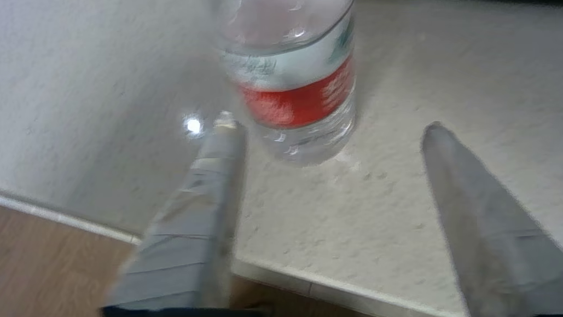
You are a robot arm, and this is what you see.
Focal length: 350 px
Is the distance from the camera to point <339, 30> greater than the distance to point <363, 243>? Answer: nope
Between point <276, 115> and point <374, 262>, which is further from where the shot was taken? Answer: Point <374, 262> is the farther one.
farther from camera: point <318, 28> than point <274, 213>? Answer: nope
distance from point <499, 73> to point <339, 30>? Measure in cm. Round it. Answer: Somewhere around 16 centimeters.
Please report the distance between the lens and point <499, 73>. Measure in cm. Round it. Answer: That's 23 centimeters.
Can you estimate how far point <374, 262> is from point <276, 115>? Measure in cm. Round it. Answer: Approximately 10 centimeters.
